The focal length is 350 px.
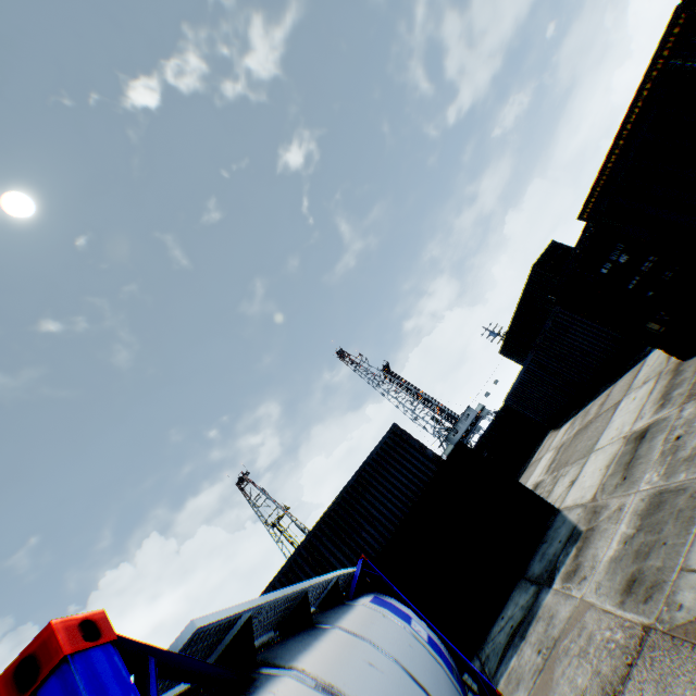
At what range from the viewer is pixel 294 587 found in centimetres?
348

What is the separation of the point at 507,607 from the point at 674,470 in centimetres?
537

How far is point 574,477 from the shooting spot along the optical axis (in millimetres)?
9727

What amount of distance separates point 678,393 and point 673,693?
18.7ft

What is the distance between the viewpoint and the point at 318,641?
10.5 ft

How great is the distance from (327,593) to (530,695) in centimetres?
317

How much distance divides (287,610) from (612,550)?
196 inches

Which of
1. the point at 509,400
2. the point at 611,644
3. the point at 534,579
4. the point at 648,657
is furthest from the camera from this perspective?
the point at 509,400

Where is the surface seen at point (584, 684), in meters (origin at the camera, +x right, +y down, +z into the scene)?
(2.75, 3.92, 4.05)

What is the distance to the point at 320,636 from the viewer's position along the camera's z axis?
11.0 ft

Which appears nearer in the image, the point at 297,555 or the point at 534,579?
the point at 534,579

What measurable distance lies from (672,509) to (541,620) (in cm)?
320

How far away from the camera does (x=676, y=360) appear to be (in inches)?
315

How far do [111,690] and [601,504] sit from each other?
834 cm

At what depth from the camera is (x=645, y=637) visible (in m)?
3.63

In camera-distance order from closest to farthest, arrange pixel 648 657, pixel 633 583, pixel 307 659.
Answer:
pixel 307 659, pixel 648 657, pixel 633 583

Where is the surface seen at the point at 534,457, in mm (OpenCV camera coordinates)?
(10618, 6222, 19812)

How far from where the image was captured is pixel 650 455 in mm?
6199

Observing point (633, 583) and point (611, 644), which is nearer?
point (611, 644)

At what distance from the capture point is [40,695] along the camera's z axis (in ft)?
3.60

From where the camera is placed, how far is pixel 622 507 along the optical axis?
19.5 ft

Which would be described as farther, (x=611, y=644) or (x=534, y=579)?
(x=534, y=579)

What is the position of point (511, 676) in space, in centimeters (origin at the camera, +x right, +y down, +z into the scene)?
(274, 551, 582)
